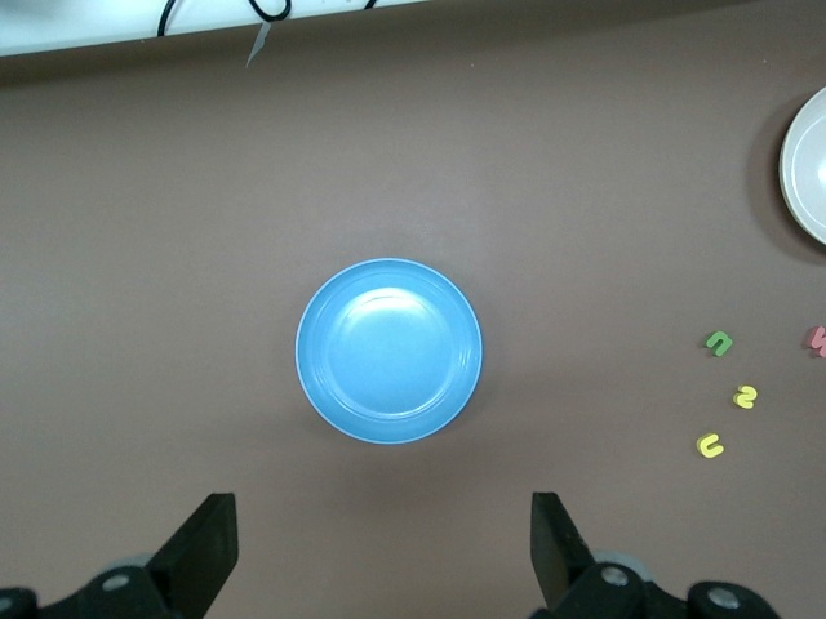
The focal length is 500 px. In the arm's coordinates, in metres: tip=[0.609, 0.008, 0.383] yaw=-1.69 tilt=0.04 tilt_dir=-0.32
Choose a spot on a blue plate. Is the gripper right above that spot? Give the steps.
Blue plate: at (390, 351)
Where the gripper would land: (405, 355)
Error right in the picture ~ -0.017 m
Error up in the picture ~ 0.005 m
Picture right, in the arm's axes = (cos(yaw), sin(yaw)) = (cos(-1.69), sin(-1.69)) = (-0.119, -0.993)
Picture up, in the arm's axes = (-sin(yaw), cos(yaw)) = (0.993, -0.119)
Move = error right * picture right + error up * picture up = -0.017 * (-0.119, -0.993) + 0.005 * (0.993, -0.119) = (0.007, 0.016) m
Target = tip + move = (0.609, 0.008) + (0.007, 0.016) = (0.616, 0.024) m
Distance to move = sqrt(0.007**2 + 0.016**2) = 0.017 m
Lined up (within 0.02 m)? 0.017 < 0.02, so yes
